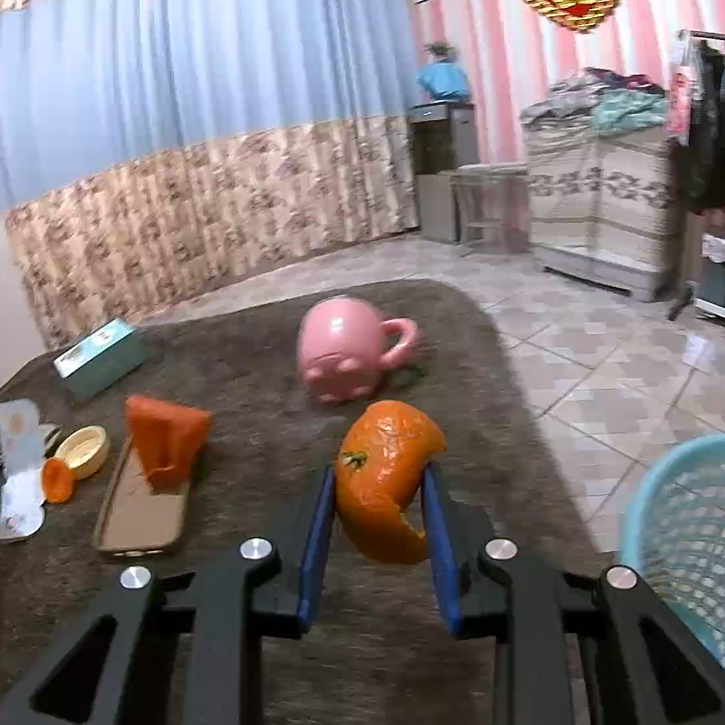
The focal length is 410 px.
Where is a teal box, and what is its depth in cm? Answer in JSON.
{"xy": [102, 357], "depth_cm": 40.8}
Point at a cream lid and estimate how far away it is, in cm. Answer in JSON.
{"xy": [84, 450], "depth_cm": 31.5}
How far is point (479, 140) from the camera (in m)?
2.51
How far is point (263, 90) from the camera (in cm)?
208.8
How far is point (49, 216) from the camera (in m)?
1.65
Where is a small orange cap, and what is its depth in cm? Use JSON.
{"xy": [58, 480], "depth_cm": 26.6}
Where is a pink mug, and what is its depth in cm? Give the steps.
Position in the image: (349, 347)
Opposite edges: (330, 403), (370, 304)
Size in the image = sqrt((370 - 330)^2 + (403 - 304)^2) = 107 px
Real size: about 9.2 cm
Distance = focal length * real size / size in the image = 410 * 9.2 / 107 = 35.3 cm
